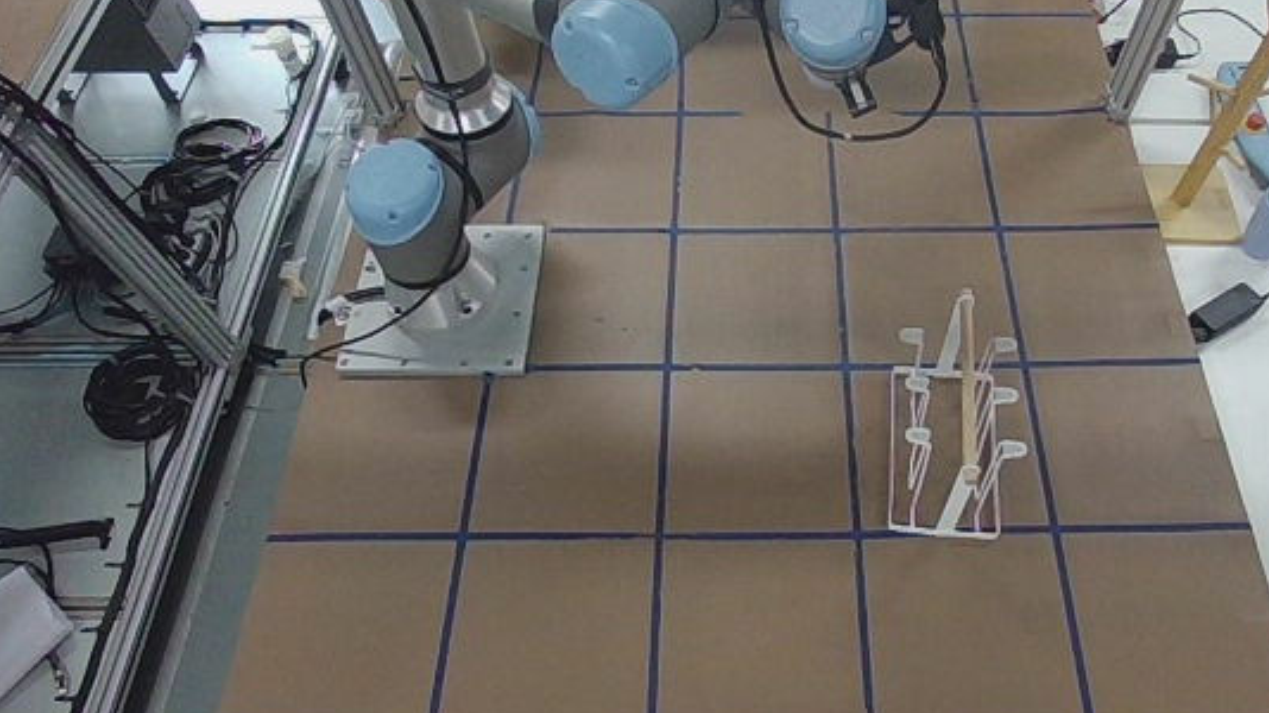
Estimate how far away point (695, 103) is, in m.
1.436
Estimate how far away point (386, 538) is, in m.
1.060
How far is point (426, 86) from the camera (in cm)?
101.9
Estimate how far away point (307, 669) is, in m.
0.985
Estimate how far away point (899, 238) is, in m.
1.287
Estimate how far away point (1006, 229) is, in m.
1.298
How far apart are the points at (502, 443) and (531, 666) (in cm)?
29.1
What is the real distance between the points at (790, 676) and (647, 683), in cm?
15.9
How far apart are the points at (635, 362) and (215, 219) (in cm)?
155.7
